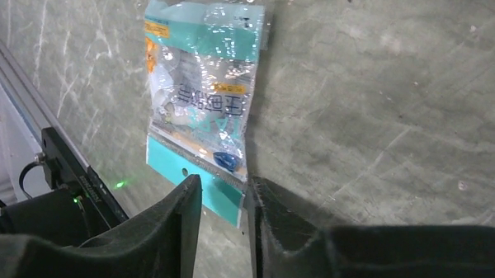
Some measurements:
What's the spacing between the jaw tips and the sealed packet at (202, 71)?

About 50mm.

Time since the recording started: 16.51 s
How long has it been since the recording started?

16.51 seconds

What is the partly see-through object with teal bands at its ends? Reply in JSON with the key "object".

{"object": "plastic packet"}

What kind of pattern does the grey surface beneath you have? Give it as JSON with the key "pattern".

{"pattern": "mottled, stone-like with pale veins and specks"}

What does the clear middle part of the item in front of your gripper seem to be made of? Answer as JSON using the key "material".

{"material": "plastic"}

